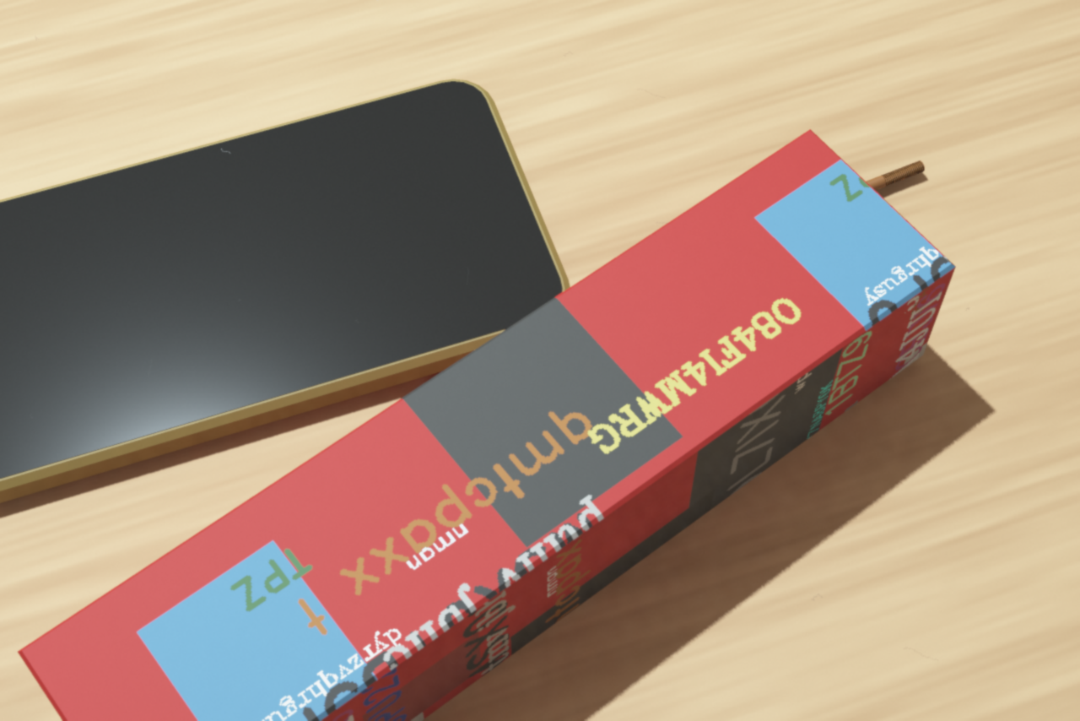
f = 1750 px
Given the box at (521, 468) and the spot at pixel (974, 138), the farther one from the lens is the spot at pixel (974, 138).
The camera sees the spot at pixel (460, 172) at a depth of 0.410 m.
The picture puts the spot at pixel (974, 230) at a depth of 0.412 m.
